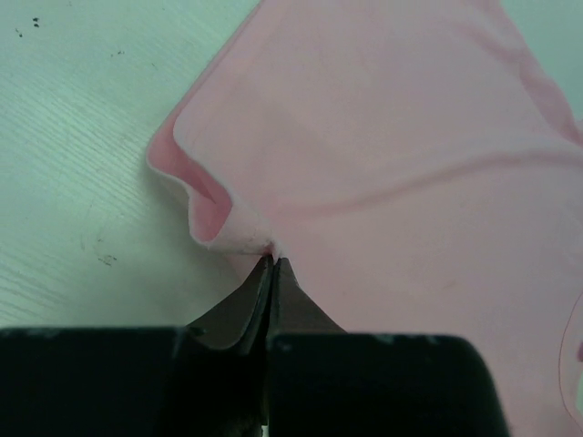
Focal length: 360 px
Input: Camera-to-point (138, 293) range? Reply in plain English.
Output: The range from the camera to point (138, 293) is 8.6 inches.
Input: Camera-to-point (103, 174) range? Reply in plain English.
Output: The range from the camera to point (103, 174) is 8.2 inches.
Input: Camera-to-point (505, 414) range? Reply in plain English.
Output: The range from the camera to point (505, 414) is 15.3 inches.
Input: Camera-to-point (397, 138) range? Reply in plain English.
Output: The range from the camera to point (397, 138) is 12.1 inches.
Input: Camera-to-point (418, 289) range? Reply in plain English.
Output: The range from the camera to point (418, 289) is 12.7 inches.
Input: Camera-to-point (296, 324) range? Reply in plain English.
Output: The range from the camera to point (296, 324) is 3.1 inches.
